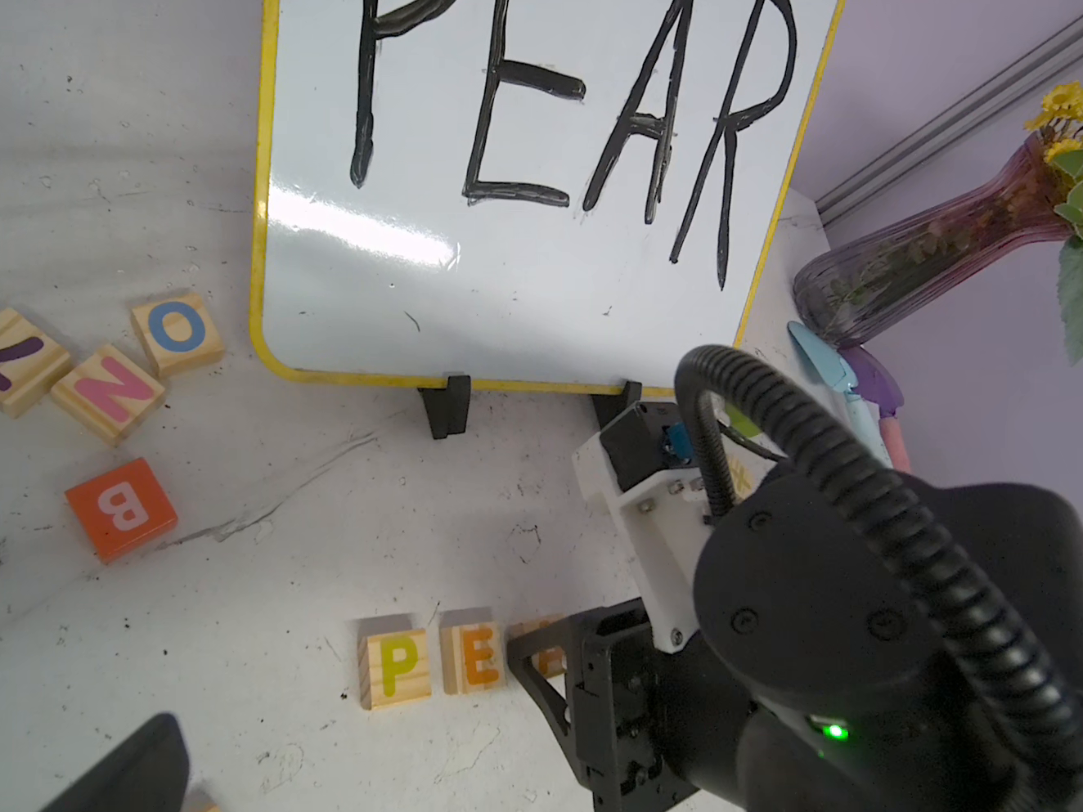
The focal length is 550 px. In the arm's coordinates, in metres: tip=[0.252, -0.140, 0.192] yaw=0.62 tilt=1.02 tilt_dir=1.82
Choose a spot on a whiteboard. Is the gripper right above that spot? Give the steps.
Whiteboard: pixel (492, 266)
Spot straight below the gripper: (261, 732)
Error right in the picture ≈ 0.073 m
Error up in the picture ≈ 0.213 m
Picture right, in the arm's axes = (cos(yaw), sin(yaw)) = (cos(0.62), sin(0.62)) = (0.814, 0.581)
Picture up, in the arm's axes = (-sin(yaw), cos(yaw)) = (-0.581, 0.814)
Move = error right × picture right + error up × picture up = 0.073 × (0.814, 0.581) + 0.213 × (-0.581, 0.814) = (-0.064, 0.216) m
New position = tip + move = (0.252, -0.140) + (-0.064, 0.216) = (0.188, 0.076) m
Distance to move = √((-0.064)² + 0.216²) = 0.225 m
Lined up (within 0.02 m)? 0.225 ≥ 0.02, so no
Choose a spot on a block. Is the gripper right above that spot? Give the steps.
Block: pixel (6, 361)
Spot straight below the gripper: (261, 732)
Error right in the picture ≈ -0.120 m
Error up in the picture ≈ 0.123 m
Picture right, in the arm's axes = (cos(yaw), sin(yaw)) = (cos(0.62), sin(0.62)) = (0.814, 0.581)
Picture up, in the arm's axes = (-sin(yaw), cos(yaw)) = (-0.581, 0.814)
Move = error right × picture right + error up × picture up = -0.120 × (0.814, 0.581) + 0.123 × (-0.581, 0.814) = (-0.169, 0.030) m
New position = tip + move = (0.252, -0.140) + (-0.169, 0.030) = (0.083, -0.110) m
Distance to move = √((-0.169)² + 0.030²) = 0.172 m
Lined up (within 0.02 m)? 0.172 ≥ 0.02, so no
